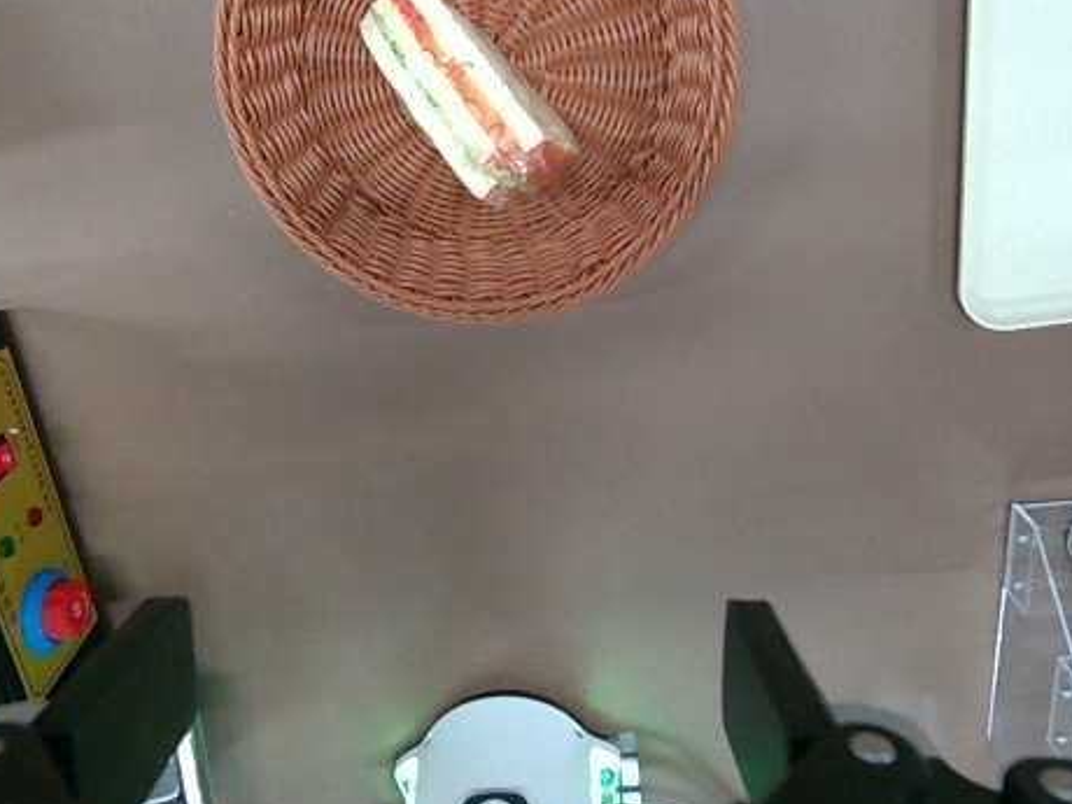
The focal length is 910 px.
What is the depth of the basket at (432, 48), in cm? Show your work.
Physical span: about 28.9 cm
Edges: (215, 48), (739, 48)
Apparent span = 739 - 215 = 524 px
Distance = focal length * physical span / apparent span = 910 * 28.9 / 524 = 50.2 cm
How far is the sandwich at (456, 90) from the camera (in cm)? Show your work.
Physical span: about 5.7 cm
Edges: (417, 126), (498, 52)
Apparent span = sqrt((498 - 417)^2 + (126 - 52)^2) = 110 px
Distance = focal length * physical span / apparent span = 910 * 5.7 / 110 = 47.2 cm
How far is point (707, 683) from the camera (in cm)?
72.6
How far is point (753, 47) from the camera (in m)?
0.545
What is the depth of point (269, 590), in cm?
70.0
